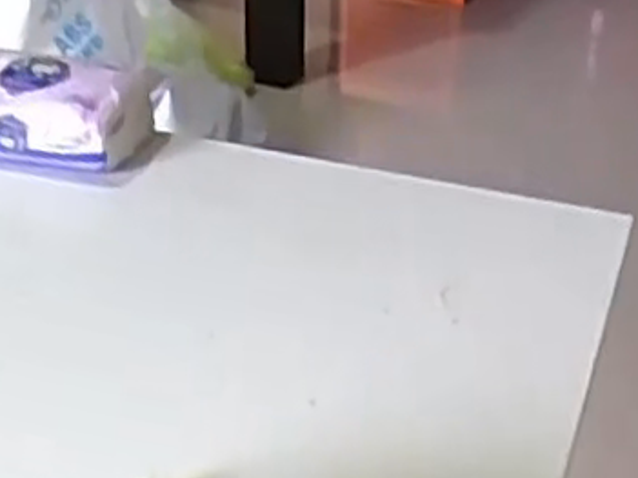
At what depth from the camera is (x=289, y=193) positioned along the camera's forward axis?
69.5 centimetres

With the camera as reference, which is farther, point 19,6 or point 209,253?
point 19,6

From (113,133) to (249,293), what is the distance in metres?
0.131

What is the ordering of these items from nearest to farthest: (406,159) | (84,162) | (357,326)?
(84,162), (357,326), (406,159)

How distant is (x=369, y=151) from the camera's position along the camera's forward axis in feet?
8.246

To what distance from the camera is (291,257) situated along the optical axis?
72.0 centimetres

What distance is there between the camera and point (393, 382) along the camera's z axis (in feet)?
2.557

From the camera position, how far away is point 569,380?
768 mm

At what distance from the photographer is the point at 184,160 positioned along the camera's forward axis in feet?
2.253

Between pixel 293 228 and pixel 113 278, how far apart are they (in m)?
0.113

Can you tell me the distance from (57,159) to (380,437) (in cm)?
28.2

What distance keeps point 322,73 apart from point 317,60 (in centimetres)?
2.7

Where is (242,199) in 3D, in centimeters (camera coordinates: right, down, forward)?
(-4.3, -2.2, 69.7)

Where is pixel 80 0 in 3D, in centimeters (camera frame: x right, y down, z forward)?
(-30.4, -30.4, 157.1)

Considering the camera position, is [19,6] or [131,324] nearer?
[131,324]

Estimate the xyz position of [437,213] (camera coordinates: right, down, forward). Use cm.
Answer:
(6.5, -1.4, 68.5)

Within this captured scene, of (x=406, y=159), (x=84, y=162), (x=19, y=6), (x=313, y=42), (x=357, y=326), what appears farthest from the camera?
(x=406, y=159)

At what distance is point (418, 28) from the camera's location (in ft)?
6.945

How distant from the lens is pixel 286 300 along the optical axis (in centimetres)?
74.5

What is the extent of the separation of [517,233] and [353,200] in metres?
0.092

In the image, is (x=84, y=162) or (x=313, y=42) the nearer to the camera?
(x=84, y=162)

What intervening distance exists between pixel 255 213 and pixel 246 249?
0.027 metres

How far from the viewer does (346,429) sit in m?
0.809
